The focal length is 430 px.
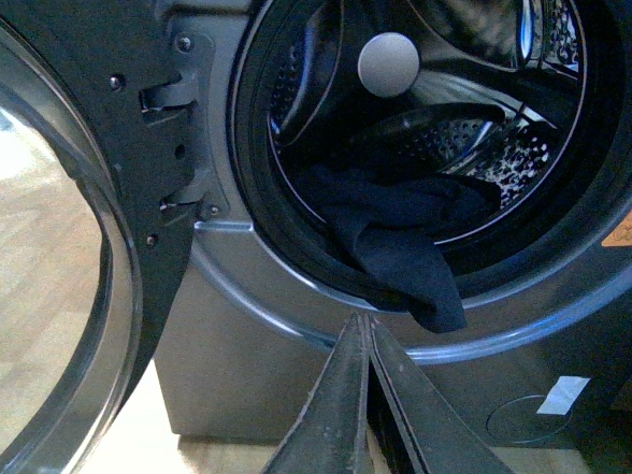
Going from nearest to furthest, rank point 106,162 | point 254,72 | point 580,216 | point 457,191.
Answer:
point 106,162
point 254,72
point 580,216
point 457,191

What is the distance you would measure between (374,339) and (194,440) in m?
0.661

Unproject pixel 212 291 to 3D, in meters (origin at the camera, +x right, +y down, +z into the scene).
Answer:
(-0.113, 0.060, 0.466)

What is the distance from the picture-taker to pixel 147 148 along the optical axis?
30.7cm

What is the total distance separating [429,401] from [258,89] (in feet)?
1.069

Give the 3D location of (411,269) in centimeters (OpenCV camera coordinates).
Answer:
(9.8, 3.3, 44.1)

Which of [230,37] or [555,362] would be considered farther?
[555,362]

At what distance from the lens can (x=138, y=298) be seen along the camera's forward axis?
0.265 m

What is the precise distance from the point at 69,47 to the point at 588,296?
1.709 feet

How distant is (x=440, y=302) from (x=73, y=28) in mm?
356

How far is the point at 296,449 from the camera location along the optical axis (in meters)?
0.059

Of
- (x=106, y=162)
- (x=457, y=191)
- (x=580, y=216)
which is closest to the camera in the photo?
(x=106, y=162)

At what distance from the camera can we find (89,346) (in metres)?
0.304

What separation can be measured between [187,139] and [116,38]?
10.2cm

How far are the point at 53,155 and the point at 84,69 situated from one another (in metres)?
0.076

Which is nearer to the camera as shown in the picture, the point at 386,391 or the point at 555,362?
the point at 386,391

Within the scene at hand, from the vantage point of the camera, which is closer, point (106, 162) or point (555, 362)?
point (106, 162)

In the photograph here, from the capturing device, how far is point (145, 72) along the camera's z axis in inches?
11.46

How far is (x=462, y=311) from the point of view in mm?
419

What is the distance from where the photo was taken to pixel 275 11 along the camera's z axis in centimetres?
32.1

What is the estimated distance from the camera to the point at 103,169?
26.3 centimetres

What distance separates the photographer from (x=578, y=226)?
0.432m

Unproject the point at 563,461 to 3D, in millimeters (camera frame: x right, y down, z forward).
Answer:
(371, 336, 629)
